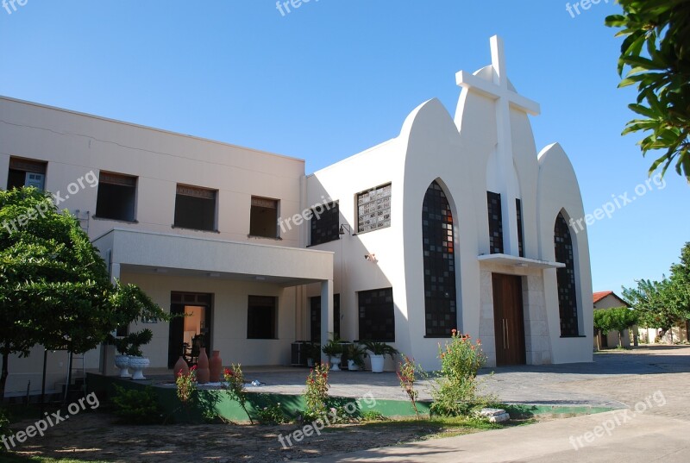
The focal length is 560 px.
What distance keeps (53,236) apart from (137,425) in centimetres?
363

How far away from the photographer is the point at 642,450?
6008mm

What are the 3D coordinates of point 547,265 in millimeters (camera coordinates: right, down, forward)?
(6808, 1161, 18969)

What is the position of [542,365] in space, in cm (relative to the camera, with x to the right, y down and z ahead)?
(650, 439, 1850)

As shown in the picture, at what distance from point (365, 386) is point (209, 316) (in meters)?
7.68

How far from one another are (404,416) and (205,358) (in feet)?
15.0

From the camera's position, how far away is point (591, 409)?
8.57m

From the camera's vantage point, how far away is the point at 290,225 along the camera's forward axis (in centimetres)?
2009

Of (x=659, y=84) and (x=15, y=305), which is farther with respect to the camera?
(x=15, y=305)

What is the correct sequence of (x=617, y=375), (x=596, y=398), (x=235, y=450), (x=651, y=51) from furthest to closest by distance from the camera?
(x=617, y=375) > (x=596, y=398) > (x=235, y=450) > (x=651, y=51)

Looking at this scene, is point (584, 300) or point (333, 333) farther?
point (584, 300)

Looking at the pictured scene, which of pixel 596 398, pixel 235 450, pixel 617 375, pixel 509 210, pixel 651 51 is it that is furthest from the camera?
pixel 509 210

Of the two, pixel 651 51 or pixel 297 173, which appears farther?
pixel 297 173

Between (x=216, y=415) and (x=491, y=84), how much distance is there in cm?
1434

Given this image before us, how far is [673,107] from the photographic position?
2.32 meters

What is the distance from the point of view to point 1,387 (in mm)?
9305

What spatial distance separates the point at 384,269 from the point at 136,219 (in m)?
7.52

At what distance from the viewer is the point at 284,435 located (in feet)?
26.4

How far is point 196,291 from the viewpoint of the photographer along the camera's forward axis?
1730cm

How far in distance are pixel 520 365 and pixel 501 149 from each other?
7.23m

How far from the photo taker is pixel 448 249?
56.0 feet

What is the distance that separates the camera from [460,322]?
16656 millimetres

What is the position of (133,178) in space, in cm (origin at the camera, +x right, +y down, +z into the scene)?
(-647, -161, 1722)
